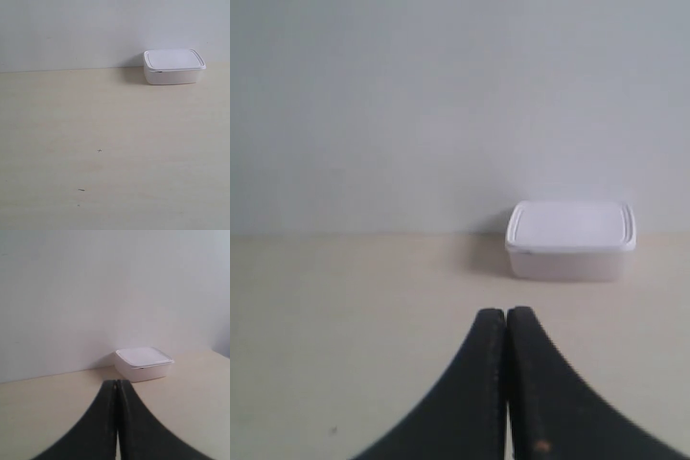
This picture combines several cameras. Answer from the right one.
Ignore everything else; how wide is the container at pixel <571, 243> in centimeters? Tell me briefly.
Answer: 18.5cm wide.
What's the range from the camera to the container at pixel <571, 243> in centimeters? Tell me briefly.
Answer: I'd estimate 67.7cm.
